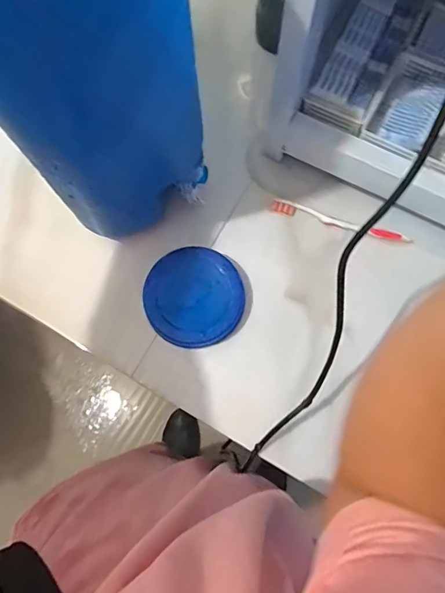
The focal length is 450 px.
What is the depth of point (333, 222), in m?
0.566
